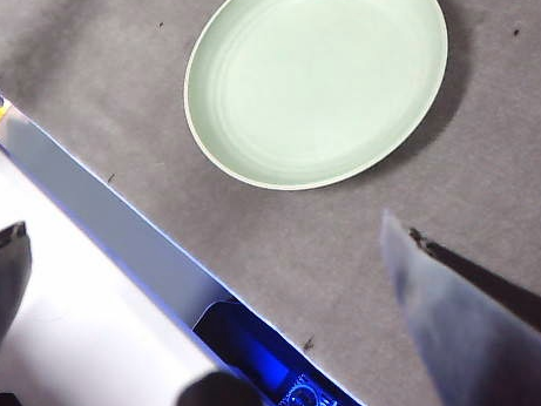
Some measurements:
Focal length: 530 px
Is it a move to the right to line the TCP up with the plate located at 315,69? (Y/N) Y
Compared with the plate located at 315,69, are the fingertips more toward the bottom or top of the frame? bottom
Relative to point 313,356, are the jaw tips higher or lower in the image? higher
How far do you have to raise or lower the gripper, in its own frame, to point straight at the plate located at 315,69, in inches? down by 1.1 inches
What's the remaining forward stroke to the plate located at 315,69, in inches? approx. 11.1 inches
